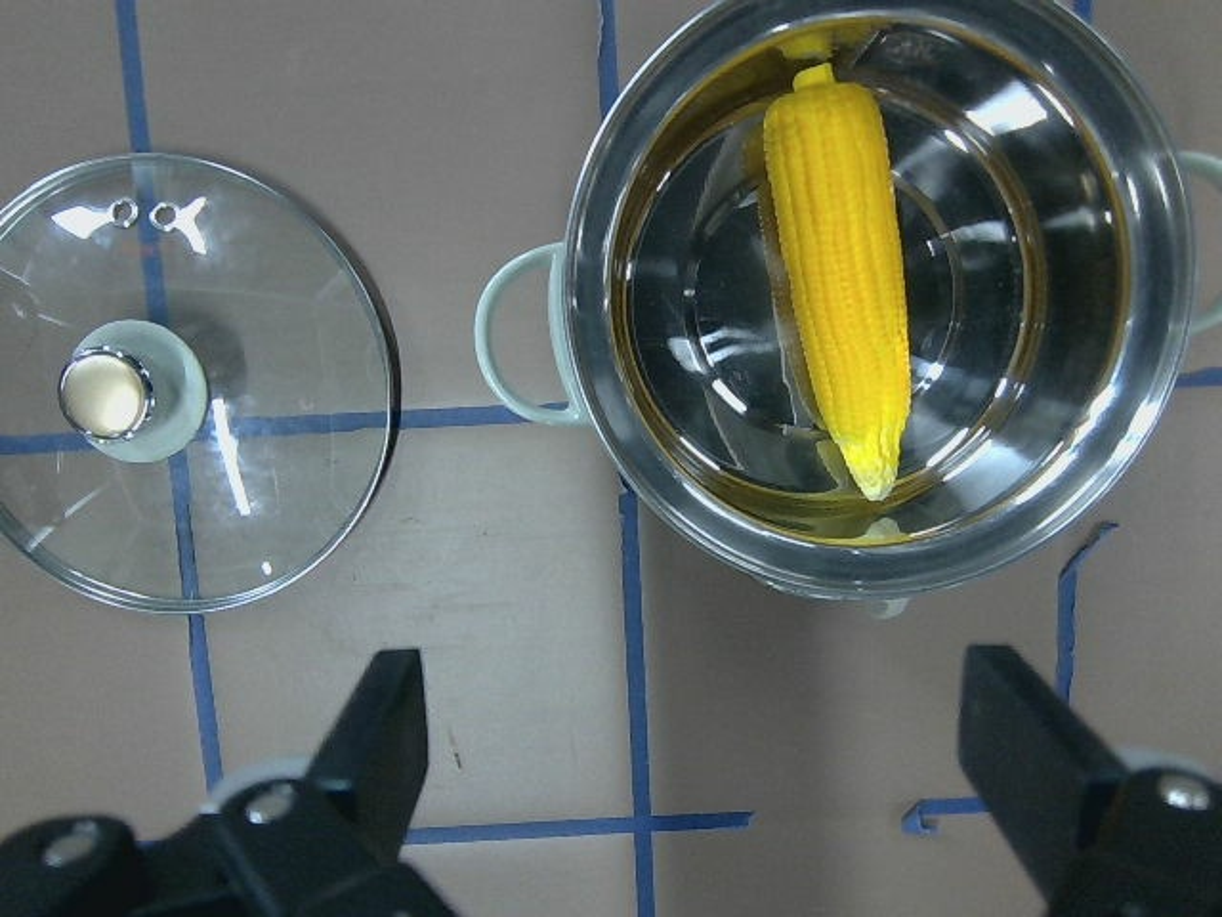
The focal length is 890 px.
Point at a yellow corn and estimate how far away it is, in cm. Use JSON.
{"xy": [841, 268], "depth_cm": 37.2}
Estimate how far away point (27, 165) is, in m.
0.451
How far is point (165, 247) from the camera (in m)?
0.456
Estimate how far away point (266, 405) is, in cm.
46.8
